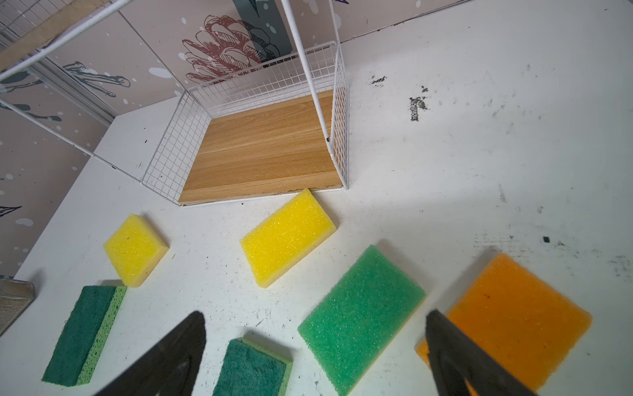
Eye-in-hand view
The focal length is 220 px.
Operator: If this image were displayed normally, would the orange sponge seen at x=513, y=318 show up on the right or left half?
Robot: right
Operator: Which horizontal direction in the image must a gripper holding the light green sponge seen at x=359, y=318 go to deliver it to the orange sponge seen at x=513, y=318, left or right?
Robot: right
